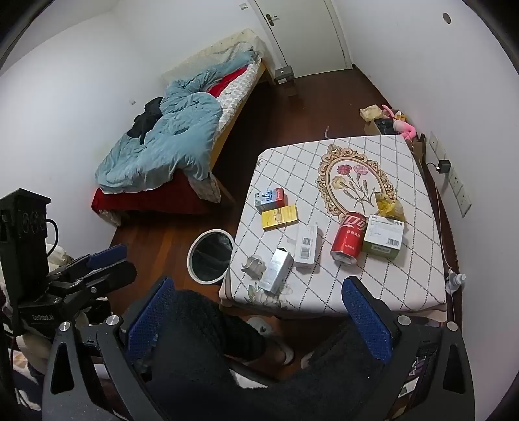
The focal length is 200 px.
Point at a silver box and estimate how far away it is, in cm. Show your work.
Position in the image: (276, 270)
Edges: (266, 292), (288, 251)
Apparent size = sqrt((288 - 266)^2 + (292 - 251)^2) = 47 px
Real size: about 10.7 cm
Distance = focal length * real size / apparent size = 200 * 10.7 / 47 = 45.5 cm
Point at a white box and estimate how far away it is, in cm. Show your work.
Position in the image: (306, 245)
Edges: (303, 268), (308, 225)
Apparent size = sqrt((308 - 303)^2 + (268 - 225)^2) = 43 px
Real size: about 10.4 cm
Distance = focal length * real size / apparent size = 200 * 10.4 / 43 = 48.4 cm
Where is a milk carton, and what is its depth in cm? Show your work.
Position in the image: (270, 198)
Edges: (254, 204), (284, 197)
Apparent size = sqrt((284 - 254)^2 + (204 - 197)^2) = 31 px
Real size: about 9.2 cm
Distance = focal length * real size / apparent size = 200 * 9.2 / 31 = 59.4 cm
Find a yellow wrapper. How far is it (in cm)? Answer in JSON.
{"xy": [389, 205], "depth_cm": 38.0}
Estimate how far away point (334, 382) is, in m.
0.243
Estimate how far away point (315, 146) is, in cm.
67.3
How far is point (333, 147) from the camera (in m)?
0.634
